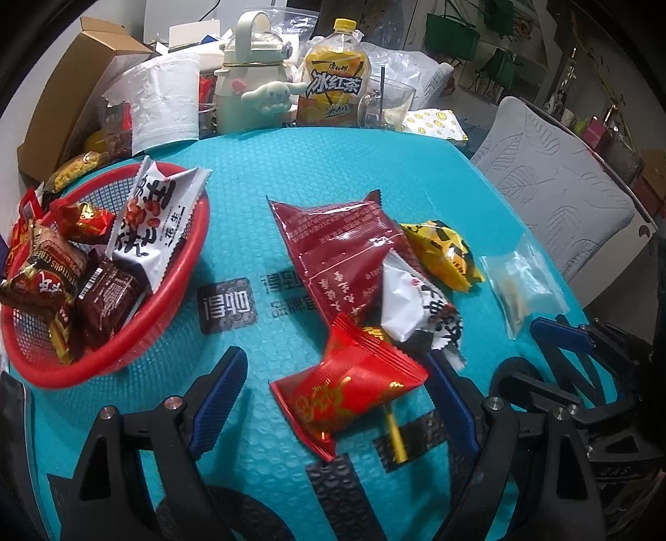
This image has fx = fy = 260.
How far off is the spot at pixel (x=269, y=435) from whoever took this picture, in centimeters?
11.5 centimetres.

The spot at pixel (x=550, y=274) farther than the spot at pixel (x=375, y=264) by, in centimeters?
2.6 centimetres.

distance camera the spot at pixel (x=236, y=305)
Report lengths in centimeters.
15.7 centimetres.

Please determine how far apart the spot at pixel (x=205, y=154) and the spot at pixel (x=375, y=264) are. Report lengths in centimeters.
23.2 centimetres.

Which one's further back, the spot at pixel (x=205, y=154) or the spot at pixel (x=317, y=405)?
The spot at pixel (x=205, y=154).

